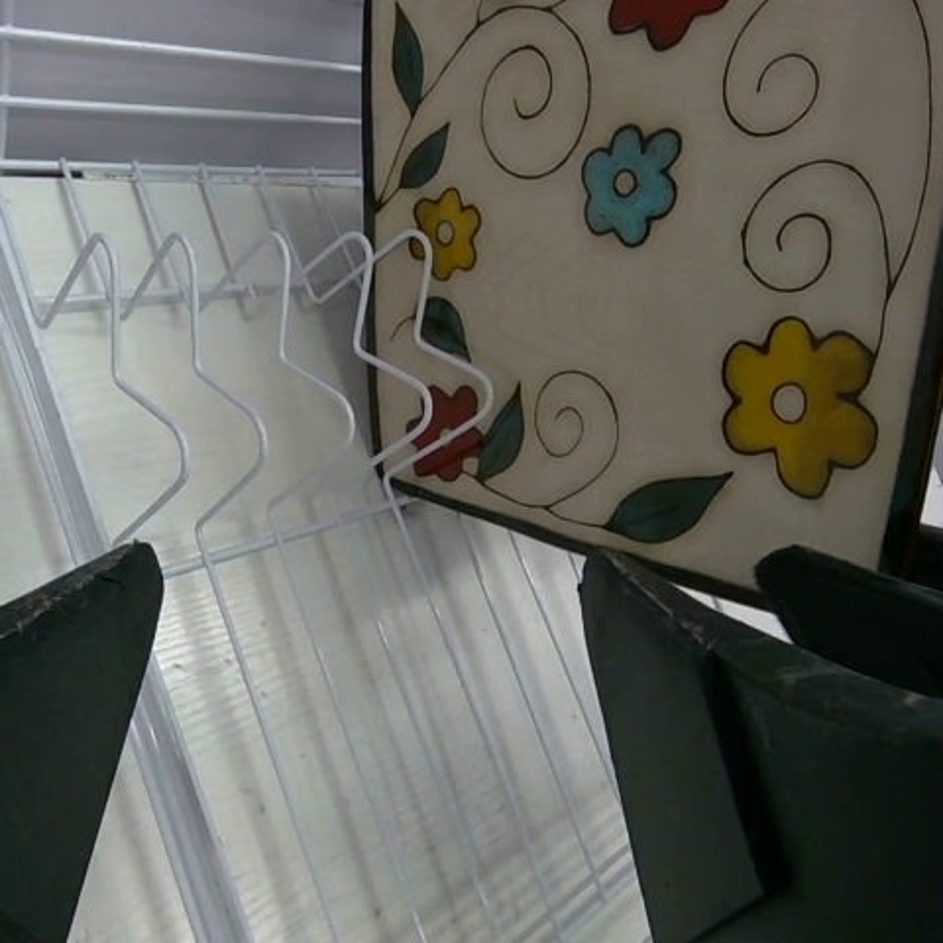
Prompt: The patterned square plate at pixel (694, 211) should sit in the middle of the final image. Adding canvas is not allowed, only trimming: which side, left or right?
Response: Left

Prompt: If the photo were mistakenly rotated 180 degrees and then flipped left-to-right, which side of centre would the patterned square plate at pixel (694, 211) be on, left or right?
Response: Right

